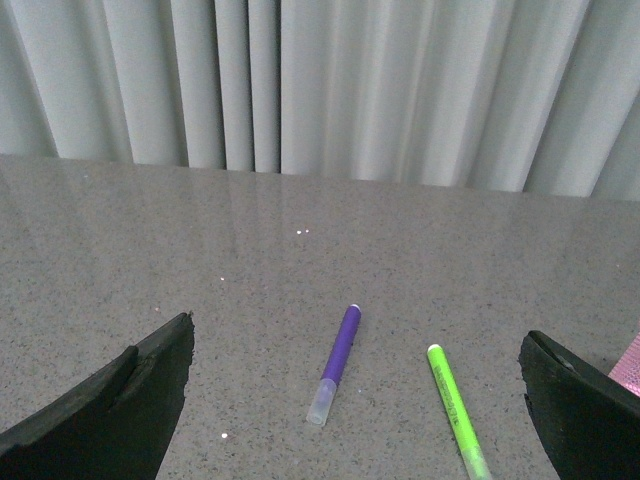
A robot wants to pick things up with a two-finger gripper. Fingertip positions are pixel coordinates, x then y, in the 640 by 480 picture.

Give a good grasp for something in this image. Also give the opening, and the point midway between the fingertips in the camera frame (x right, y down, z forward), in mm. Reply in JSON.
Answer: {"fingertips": [[323, 345], [361, 355]], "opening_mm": 37, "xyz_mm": [21, 98, 374]}

